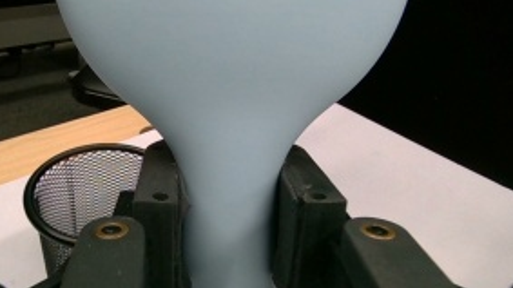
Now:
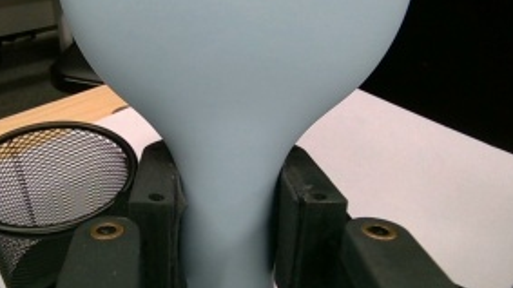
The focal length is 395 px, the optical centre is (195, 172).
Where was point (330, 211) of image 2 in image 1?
on the gripper
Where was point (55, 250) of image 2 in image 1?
hidden
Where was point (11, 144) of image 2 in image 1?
[66, 160]
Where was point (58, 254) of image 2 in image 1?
hidden
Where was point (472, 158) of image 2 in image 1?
[477, 194]
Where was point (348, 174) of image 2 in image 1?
[361, 203]
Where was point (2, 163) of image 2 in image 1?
[57, 177]
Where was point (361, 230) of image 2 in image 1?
on the gripper
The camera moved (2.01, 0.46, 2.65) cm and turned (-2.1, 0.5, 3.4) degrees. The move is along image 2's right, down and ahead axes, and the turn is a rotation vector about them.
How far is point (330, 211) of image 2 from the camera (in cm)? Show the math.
In image 1: it moves with the camera, so can't triangulate
Estimated depth ≈ 7.9 cm
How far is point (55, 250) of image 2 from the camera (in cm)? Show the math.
In image 1: hidden, so can't triangulate
Estimated depth ≈ 18.3 cm
